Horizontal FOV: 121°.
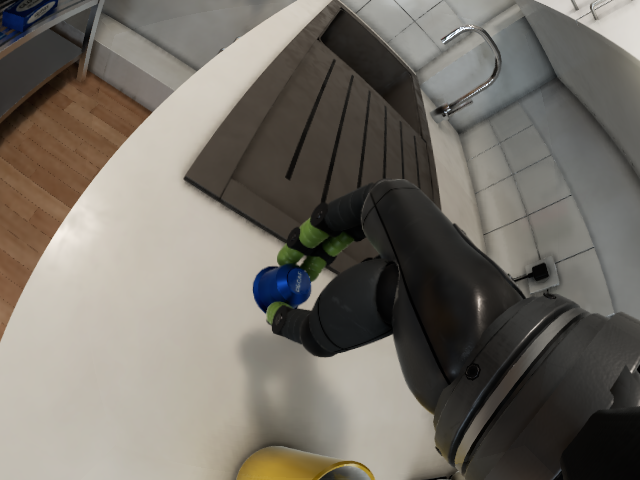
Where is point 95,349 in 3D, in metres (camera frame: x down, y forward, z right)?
(0.078, 0.165, -0.160)

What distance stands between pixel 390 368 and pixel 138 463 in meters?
0.303

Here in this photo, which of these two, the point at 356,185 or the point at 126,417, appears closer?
the point at 126,417

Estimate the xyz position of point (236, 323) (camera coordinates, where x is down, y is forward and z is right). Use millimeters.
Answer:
(73, 251, -73)

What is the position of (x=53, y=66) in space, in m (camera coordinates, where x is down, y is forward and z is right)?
(-0.725, 0.766, -1.113)

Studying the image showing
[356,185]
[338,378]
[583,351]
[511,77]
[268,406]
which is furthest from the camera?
[511,77]

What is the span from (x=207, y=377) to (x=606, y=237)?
0.851 m

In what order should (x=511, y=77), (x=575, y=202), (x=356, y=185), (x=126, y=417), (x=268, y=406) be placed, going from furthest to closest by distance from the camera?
(x=511, y=77), (x=575, y=202), (x=356, y=185), (x=268, y=406), (x=126, y=417)

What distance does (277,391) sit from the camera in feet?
0.818

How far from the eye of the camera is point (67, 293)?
16.4 cm

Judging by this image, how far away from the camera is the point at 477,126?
42.60 inches

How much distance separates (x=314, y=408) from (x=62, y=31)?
182.4 centimetres

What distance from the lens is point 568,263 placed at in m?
0.571

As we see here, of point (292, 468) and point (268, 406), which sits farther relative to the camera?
point (268, 406)

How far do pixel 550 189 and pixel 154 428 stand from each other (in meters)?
0.994

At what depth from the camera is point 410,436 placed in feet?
1.094

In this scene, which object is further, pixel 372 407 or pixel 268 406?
pixel 372 407

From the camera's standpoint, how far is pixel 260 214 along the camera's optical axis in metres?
0.303

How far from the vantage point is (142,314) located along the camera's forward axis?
0.656 ft

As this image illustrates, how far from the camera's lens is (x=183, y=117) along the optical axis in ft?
0.947

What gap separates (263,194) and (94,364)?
0.764 feet

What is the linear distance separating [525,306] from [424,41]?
1.306m

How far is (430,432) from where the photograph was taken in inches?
14.25
